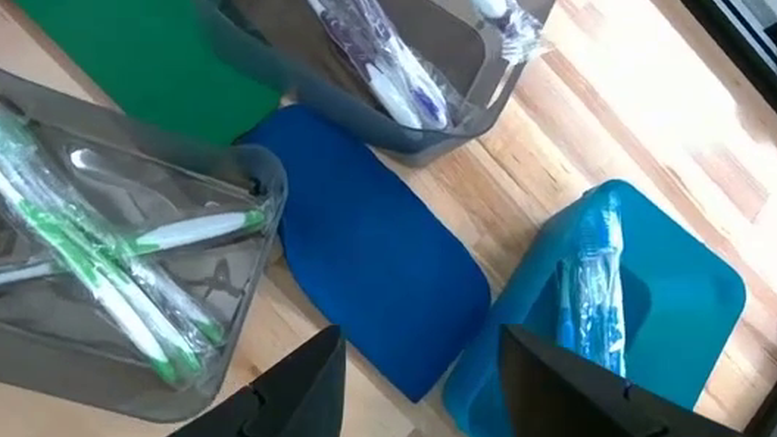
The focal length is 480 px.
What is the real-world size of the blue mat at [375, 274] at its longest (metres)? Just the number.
0.203
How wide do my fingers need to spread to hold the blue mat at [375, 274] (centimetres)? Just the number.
10.1
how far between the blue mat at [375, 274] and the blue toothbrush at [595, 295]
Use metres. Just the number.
0.142
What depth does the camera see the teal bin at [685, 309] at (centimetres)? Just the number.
34.2
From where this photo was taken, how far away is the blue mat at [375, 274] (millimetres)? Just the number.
321
